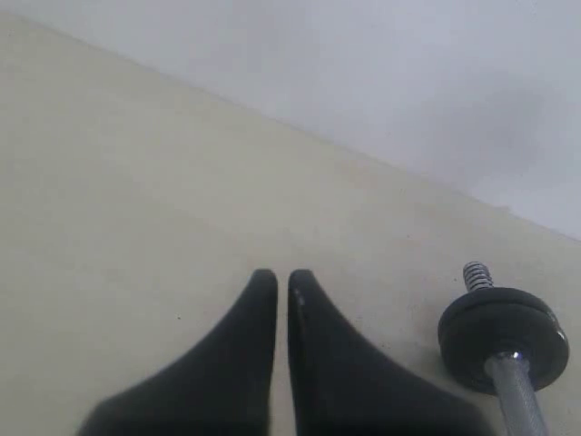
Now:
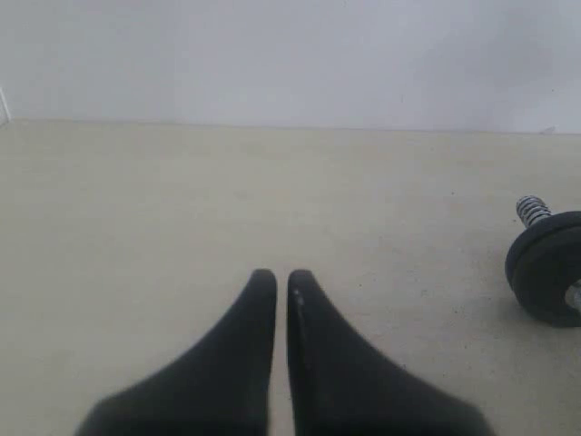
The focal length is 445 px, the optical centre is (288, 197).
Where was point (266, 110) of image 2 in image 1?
[261, 97]
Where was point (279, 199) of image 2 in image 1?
[248, 188]
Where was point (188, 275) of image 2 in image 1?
[139, 233]
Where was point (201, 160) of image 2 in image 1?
[183, 123]
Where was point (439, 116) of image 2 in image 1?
[417, 161]
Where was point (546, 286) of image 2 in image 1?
[471, 349]
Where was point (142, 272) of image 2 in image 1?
[93, 215]
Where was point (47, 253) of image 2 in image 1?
out of view
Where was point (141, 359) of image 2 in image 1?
[68, 302]
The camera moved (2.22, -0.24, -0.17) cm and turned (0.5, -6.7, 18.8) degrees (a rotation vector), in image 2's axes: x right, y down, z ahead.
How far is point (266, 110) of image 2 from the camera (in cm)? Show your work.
Match in image 1: (261, 97)
Lens distortion: small
Without the rotation = (261, 97) rotated by (-0.5, 6.7, -18.8) degrees = (282, 107)
Parallax in x = 282 - 266 = 16 px
Pixels from centre = 282 - 288 = -6 px
Depth = (focal length × move right - pixels from centre × move ahead) / parallax = (445 × 2.22 - (-6) × (-0.17)) / 16 = (987.9 - 1.02) / 16 = 986.88 / 16 = 61.7 cm
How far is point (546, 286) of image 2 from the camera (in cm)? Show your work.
Match in image 1: (471, 349)
Lens distortion: small
Without the rotation = (471, 349) rotated by (-0.5, 6.7, -18.8) degrees = (579, 283)
Parallax in x = 579 - 546 = 33 px
Pixels from centre = 579 - 288 = 291 px
Depth = (focal length × move right - pixels from centre × move ahead) / parallax = (445 × 2.22 - 291 × (-0.17)) / 33 = (987.9 - (-49.47)) / 33 = 1037.37 / 33 = 31.4 cm
